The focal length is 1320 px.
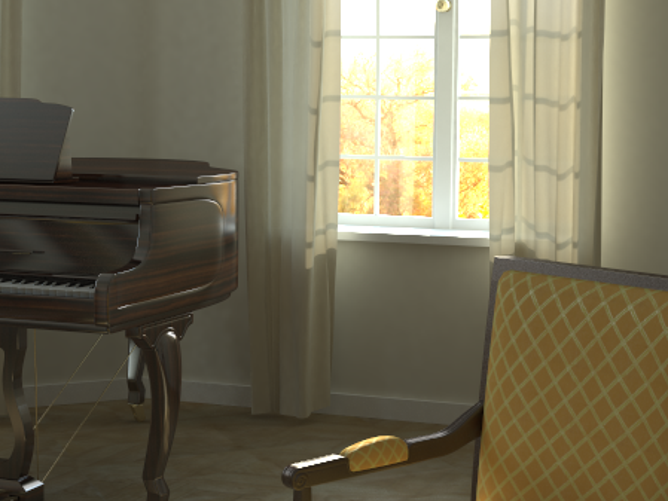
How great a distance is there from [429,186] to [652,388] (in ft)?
12.4

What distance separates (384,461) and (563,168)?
2.92 m

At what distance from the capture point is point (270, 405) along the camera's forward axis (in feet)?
20.1

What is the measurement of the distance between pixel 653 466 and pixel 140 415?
3.87 meters

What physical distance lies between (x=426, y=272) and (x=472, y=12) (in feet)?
4.08

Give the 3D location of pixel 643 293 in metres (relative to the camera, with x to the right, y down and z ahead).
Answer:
(0.62, 0.09, 2.59)

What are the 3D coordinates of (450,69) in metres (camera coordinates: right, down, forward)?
(0.54, -0.85, 6.15)

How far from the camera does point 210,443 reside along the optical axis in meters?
5.70

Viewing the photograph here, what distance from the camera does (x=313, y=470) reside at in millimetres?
2691

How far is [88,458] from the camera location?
549cm

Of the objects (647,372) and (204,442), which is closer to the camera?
(647,372)

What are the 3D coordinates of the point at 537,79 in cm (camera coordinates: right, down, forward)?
(86, -73, 552)

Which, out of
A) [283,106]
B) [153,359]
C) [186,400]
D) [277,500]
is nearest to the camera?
[153,359]

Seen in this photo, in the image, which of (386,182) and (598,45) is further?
(386,182)

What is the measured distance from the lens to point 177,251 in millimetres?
4397

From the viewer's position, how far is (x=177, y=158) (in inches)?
253

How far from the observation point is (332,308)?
6021 mm

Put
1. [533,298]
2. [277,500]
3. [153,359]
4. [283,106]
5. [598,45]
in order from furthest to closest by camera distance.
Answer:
[283,106] → [598,45] → [277,500] → [153,359] → [533,298]

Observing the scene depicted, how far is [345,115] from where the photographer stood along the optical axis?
6.41 meters

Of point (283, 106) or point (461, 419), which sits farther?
point (283, 106)

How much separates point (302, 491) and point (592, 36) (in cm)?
330

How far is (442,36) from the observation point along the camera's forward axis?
242 inches

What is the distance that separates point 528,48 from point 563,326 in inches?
119
